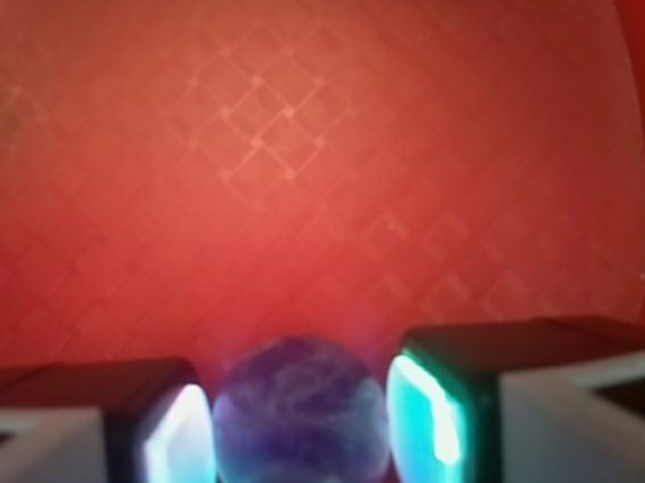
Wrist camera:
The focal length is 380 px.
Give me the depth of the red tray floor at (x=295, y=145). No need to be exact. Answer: around 75 mm
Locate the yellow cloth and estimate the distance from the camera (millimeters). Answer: no yellow cloth in this image
